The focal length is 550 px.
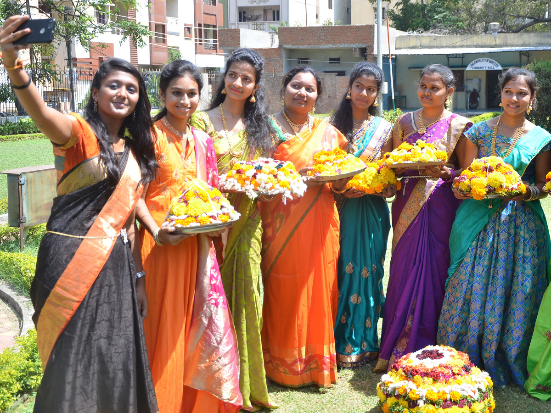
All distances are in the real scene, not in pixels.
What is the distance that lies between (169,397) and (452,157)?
2744mm

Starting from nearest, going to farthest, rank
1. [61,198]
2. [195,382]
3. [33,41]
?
[33,41]
[61,198]
[195,382]

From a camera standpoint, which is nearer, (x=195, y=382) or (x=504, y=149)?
(x=195, y=382)

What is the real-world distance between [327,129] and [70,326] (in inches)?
95.4

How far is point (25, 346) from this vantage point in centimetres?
416

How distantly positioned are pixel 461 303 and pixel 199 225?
219 cm

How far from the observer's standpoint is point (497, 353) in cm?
408

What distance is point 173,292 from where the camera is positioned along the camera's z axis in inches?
127

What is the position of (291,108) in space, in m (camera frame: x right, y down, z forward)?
(0.12, -0.74, 4.18)

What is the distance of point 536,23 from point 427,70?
37.9 metres

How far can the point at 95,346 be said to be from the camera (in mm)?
2764

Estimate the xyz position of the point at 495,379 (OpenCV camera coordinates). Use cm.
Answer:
(160, 125, 400)

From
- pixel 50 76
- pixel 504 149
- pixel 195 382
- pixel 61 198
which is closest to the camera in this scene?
pixel 61 198

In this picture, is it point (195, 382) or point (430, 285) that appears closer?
point (195, 382)

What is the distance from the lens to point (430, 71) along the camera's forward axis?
4.18m

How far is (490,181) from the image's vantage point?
3.62 m

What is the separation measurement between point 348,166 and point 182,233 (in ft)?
4.54

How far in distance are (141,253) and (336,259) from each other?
1625 mm

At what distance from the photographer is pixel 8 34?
225cm

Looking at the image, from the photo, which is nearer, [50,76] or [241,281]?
[241,281]

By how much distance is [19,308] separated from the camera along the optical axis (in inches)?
222

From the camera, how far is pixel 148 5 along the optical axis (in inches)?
556

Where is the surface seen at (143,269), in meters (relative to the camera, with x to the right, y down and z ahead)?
(-0.76, 0.36, 3.17)
